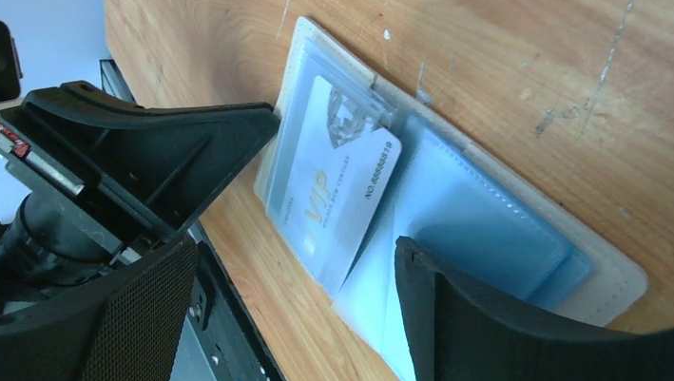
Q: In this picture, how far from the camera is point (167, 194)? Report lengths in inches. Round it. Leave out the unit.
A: 8
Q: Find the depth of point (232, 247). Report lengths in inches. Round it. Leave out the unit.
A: 12
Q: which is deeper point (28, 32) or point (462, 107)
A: point (28, 32)
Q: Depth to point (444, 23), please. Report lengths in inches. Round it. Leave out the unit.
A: 5
